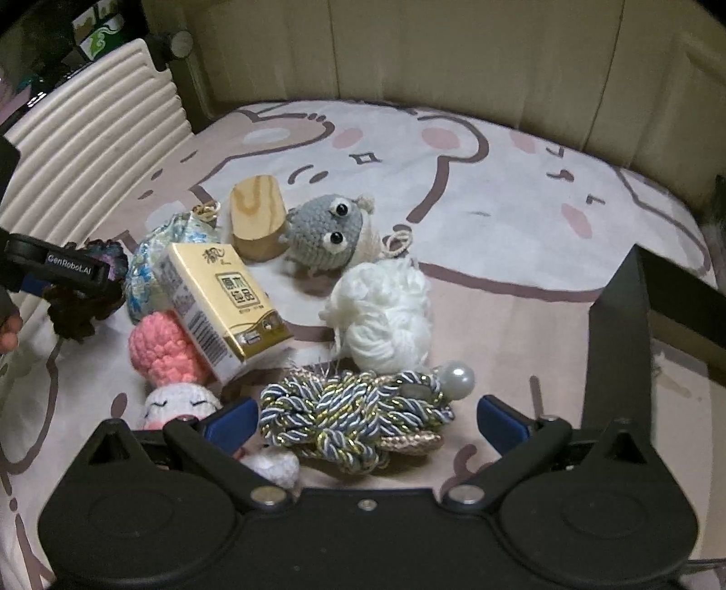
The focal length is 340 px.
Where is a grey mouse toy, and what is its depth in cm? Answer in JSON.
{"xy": [331, 232], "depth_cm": 19.4}
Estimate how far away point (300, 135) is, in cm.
35.6
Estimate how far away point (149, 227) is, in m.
0.288
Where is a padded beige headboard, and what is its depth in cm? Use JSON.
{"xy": [558, 62], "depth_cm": 25.8}
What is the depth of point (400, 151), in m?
0.319
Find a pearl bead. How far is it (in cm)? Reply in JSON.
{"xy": [454, 376], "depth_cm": 13.2}
